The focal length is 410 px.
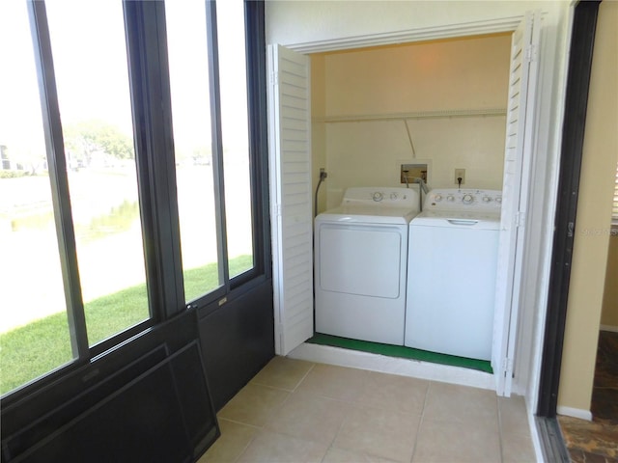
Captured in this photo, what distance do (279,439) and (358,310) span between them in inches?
44.1

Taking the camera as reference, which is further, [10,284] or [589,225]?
[589,225]

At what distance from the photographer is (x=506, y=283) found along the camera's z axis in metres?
2.22

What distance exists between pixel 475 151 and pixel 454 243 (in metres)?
1.10

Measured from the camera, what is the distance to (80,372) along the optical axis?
1444 millimetres

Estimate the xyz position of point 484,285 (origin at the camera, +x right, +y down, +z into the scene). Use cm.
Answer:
(110, 34, 256)

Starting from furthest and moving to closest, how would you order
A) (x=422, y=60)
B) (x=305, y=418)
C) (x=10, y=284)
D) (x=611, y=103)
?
1. (x=422, y=60)
2. (x=305, y=418)
3. (x=611, y=103)
4. (x=10, y=284)

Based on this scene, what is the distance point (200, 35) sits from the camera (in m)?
2.03

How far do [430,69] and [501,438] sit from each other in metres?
2.71

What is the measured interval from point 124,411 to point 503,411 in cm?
193

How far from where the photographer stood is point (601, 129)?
1.85m

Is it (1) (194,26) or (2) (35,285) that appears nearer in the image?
(2) (35,285)

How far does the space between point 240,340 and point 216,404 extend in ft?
1.22

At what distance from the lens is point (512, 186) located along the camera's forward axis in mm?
2154

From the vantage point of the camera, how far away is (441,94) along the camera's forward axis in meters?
3.33

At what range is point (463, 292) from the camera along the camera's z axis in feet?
8.61

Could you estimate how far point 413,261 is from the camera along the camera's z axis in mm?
2730

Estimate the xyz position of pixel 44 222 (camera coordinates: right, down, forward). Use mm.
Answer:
(-899, -31, 1384)

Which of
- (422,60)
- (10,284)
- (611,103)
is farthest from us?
(422,60)

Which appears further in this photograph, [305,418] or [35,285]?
[305,418]

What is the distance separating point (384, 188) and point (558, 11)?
1.66 m

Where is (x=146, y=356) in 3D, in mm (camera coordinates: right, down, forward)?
(-685, 526, 1710)

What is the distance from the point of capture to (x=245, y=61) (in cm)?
243
